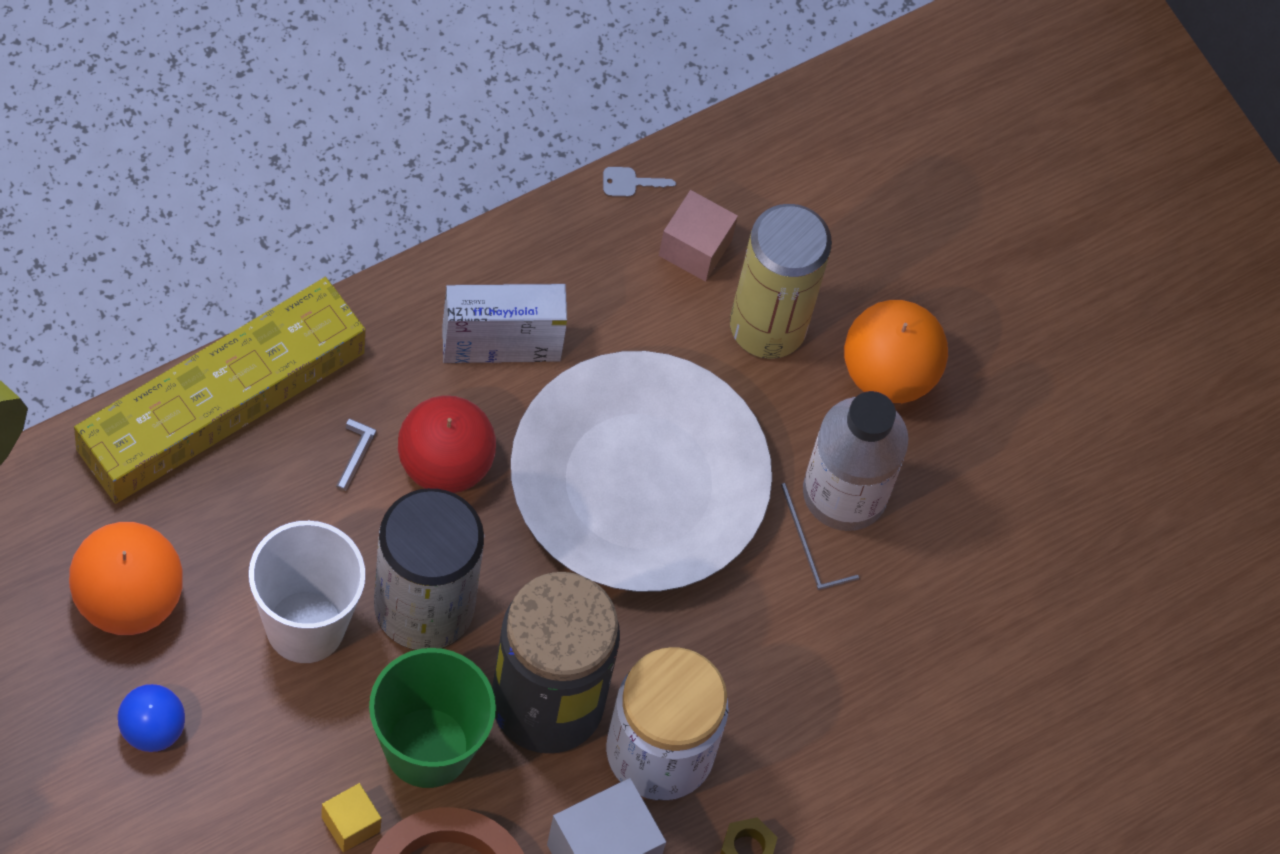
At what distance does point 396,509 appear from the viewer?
8.290 ft

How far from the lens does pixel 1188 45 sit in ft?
9.380

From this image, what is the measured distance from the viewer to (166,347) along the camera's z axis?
3417 millimetres

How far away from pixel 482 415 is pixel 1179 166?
542 millimetres

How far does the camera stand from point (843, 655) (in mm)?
2645

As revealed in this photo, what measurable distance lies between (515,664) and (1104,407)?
19.33 inches

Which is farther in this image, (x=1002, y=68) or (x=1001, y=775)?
(x=1002, y=68)

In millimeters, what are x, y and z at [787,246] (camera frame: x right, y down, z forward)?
(96, -117, 2614)

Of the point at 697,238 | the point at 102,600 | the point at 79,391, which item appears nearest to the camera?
the point at 102,600

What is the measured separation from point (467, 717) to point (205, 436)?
25.9 centimetres

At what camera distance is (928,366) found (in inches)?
105.41

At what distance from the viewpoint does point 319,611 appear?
8.597ft

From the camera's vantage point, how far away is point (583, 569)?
2.629 metres

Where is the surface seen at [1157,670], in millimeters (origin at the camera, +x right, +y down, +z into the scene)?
(342, 161, 2660)

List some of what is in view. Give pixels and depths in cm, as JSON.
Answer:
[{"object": "hex key", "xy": [806, 548], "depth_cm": 267.0}, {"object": "box", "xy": [504, 323], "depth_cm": 265.4}]

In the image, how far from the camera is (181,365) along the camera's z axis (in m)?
2.645

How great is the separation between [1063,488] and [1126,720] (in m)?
0.168

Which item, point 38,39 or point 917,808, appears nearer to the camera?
point 917,808
